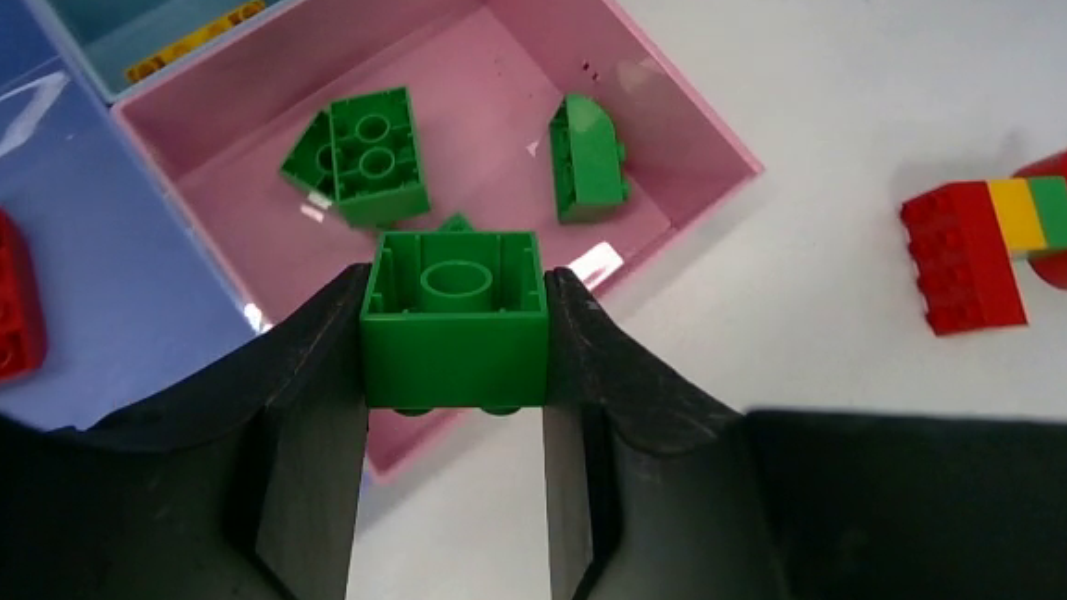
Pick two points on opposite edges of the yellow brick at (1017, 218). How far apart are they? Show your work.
Physical size ≈ 3.1 cm
Endpoints: (1006, 180), (1028, 251)
Size in pixels = √((1028 − 1006)² + (251 − 180)²) = 74 px
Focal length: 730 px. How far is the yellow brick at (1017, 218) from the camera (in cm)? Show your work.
Distance = focal length × physical size ÷ size in pixels = 730 × 3.1 ÷ 74 = 30.6 cm
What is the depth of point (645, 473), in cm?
5.2
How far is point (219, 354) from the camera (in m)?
0.28
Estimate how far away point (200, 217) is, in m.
0.29
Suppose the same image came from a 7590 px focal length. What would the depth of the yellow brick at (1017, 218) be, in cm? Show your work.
Distance = focal length × physical size ÷ size in pixels = 7590 × 3.1 ÷ 74 = 318.0 cm
